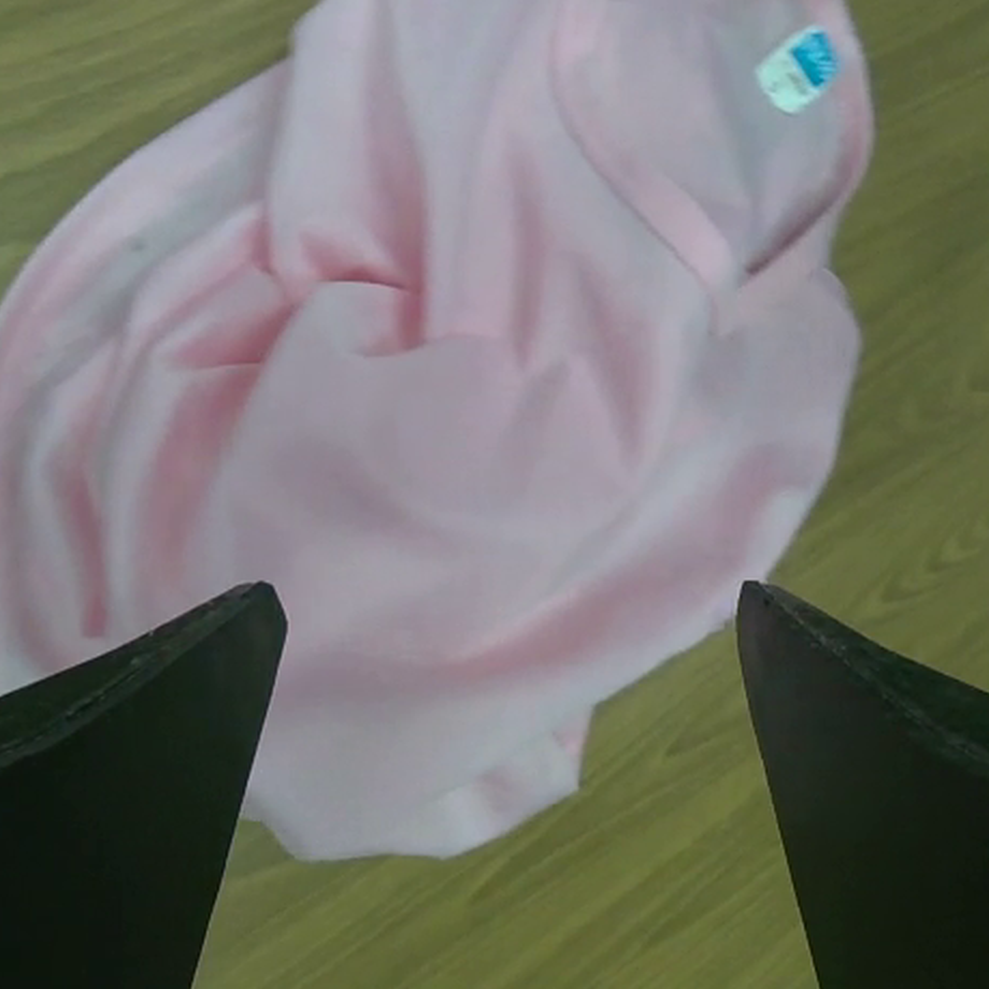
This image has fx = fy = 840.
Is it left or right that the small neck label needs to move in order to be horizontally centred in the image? left
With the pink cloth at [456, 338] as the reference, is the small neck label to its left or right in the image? right
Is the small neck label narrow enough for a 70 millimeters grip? Yes
